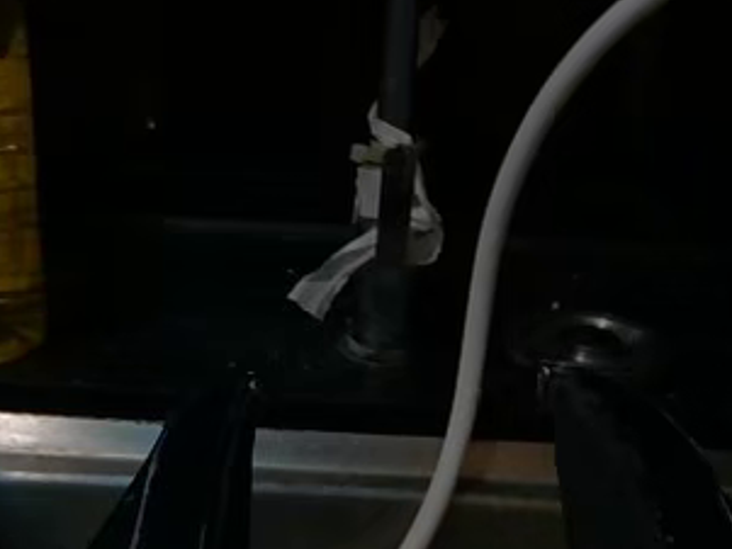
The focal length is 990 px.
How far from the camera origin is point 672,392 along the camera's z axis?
1.585 ft

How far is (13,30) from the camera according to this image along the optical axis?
16.91 inches

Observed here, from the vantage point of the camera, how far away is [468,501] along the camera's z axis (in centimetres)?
44.4

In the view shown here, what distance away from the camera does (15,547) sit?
1.438 feet

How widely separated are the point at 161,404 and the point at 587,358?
20.8 cm

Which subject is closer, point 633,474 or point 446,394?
point 633,474

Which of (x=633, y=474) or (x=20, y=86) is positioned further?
(x=20, y=86)

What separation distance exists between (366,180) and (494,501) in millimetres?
156

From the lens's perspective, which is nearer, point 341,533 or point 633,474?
point 633,474

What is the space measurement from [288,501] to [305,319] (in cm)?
11.3

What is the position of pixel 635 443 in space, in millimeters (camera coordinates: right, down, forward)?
(24, 15, 89)

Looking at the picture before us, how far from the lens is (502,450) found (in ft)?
1.490

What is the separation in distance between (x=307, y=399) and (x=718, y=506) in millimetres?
391

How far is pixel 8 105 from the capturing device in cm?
44.0

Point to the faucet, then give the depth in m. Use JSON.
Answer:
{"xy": [397, 52], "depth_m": 0.436}

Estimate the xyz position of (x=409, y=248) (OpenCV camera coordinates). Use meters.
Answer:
(0.019, -0.011, 0.426)

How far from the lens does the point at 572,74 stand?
0.364 m

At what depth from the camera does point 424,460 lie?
17.76 inches
